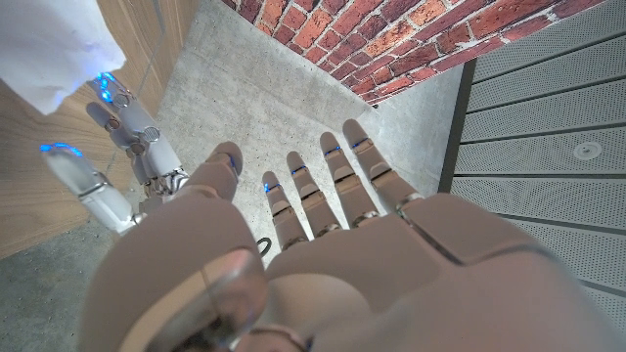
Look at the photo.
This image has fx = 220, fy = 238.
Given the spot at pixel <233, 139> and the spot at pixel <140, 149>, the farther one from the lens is the spot at pixel <233, 139>.
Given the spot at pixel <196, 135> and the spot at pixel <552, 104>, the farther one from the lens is the spot at pixel <552, 104>.
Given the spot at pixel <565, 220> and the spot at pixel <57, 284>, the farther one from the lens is the spot at pixel <565, 220>.
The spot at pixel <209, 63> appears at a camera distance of 81.4 cm.
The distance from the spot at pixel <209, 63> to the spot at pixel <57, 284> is 80.0 cm.
